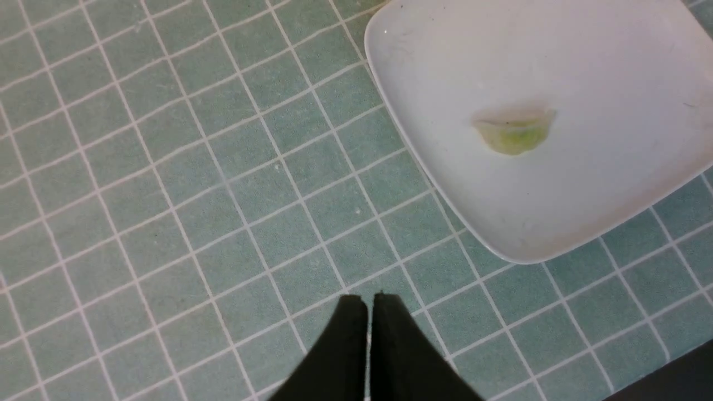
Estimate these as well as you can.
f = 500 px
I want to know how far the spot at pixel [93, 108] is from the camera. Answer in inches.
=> The spot at pixel [93, 108] sits about 16.4 in away.
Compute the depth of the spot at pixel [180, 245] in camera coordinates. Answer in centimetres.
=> Close to 39.4 cm.
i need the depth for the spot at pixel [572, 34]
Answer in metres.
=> I'd say 0.404 m.
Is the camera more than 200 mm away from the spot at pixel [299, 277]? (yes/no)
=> yes
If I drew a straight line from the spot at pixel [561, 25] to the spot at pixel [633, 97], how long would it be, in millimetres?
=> It comes to 80 mm.
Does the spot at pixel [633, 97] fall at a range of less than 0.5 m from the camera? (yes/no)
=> yes
